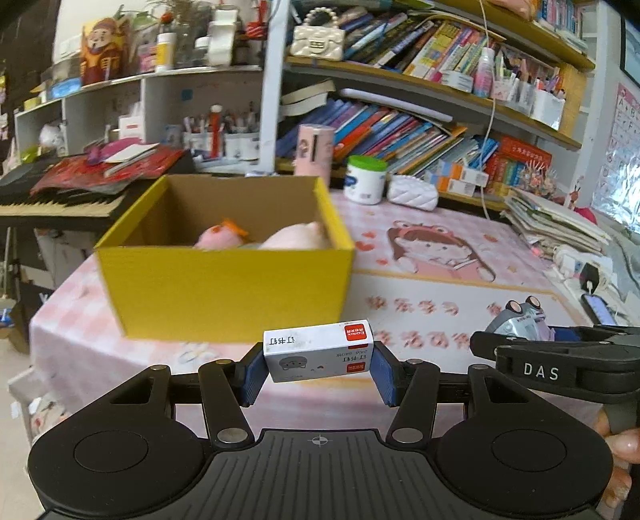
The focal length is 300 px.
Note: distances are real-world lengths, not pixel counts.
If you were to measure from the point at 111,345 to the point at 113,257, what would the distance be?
11.5cm

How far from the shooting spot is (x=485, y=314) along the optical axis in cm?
39.5

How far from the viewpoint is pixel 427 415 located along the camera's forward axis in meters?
0.067

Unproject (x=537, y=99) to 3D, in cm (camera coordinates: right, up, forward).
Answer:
(58.8, 48.1, 54.8)

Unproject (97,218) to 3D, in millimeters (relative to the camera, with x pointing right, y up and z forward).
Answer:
(-468, 121, 486)

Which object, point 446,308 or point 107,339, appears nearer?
point 107,339

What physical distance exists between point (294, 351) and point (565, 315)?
546 millimetres

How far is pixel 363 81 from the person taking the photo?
689mm

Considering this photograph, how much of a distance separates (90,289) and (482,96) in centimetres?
95.2

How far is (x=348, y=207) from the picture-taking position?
2.134 feet

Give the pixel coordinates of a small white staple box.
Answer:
(319, 353)

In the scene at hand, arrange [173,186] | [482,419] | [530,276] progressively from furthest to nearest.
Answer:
1. [530,276]
2. [173,186]
3. [482,419]

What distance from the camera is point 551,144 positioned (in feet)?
2.478

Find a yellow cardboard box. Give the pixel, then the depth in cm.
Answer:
(224,284), 25.2 cm

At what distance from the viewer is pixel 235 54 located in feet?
2.017

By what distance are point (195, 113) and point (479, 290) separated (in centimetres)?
103.4

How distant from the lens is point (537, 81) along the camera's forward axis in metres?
0.527

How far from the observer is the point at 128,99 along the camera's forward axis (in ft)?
2.734

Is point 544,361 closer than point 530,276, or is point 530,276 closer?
point 544,361
